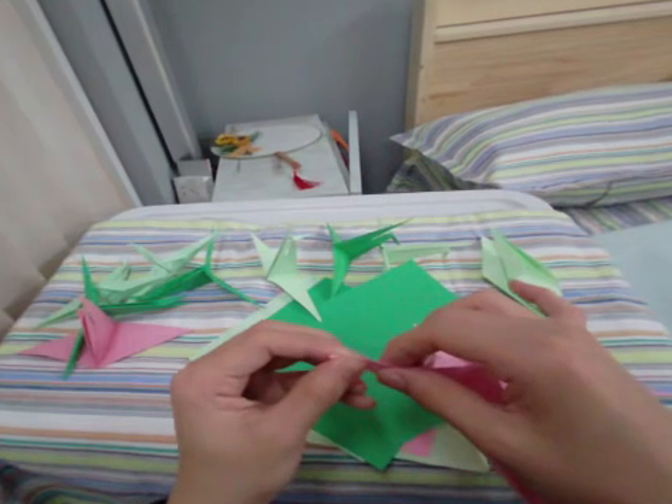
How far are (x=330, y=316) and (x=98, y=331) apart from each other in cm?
17.5

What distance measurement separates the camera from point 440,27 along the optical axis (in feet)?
3.151

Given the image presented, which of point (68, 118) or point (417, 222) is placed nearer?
point (417, 222)

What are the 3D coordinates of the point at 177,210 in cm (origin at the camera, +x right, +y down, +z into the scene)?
(-18.5, -6.4, 50.9)

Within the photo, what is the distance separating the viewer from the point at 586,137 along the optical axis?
0.762 meters

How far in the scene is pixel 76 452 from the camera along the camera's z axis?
26.5cm

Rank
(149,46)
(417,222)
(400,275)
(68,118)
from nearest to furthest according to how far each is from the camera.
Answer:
(400,275)
(417,222)
(68,118)
(149,46)

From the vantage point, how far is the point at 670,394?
28.3cm

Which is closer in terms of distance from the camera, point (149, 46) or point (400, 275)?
point (400, 275)

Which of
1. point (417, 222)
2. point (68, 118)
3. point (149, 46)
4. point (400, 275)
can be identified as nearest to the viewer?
point (400, 275)

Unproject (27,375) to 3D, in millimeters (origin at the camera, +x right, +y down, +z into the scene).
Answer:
(-226, 120, 301)

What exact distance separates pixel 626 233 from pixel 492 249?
354mm

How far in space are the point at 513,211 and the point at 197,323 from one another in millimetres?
342

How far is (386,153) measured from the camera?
1307 millimetres

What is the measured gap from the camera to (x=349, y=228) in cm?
46.4

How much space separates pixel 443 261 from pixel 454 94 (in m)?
0.816

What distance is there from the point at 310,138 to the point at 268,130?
141 mm

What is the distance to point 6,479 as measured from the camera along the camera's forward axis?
11.75 inches

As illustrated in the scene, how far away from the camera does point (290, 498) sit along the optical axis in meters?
0.283

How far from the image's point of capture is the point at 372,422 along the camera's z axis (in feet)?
0.872

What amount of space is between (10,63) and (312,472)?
0.563 metres

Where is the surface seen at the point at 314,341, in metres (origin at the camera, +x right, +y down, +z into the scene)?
(-0.010, 0.054, 0.202)
